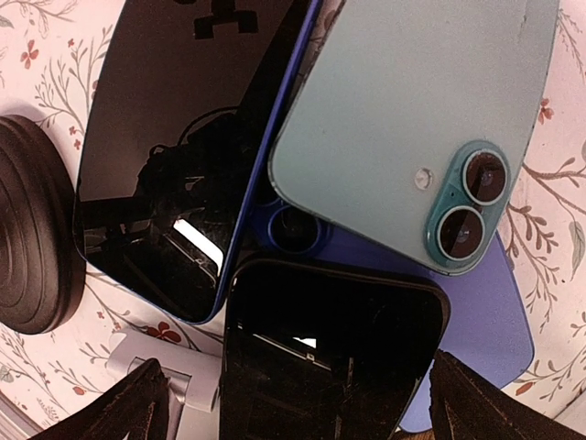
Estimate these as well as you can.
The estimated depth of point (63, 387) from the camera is 5.4 inches.
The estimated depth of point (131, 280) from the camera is 3.9 inches.
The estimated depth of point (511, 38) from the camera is 2.8 inches.
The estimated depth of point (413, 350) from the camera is 3.6 inches.
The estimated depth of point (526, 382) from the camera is 4.4 inches.
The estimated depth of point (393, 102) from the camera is 3.0 inches.
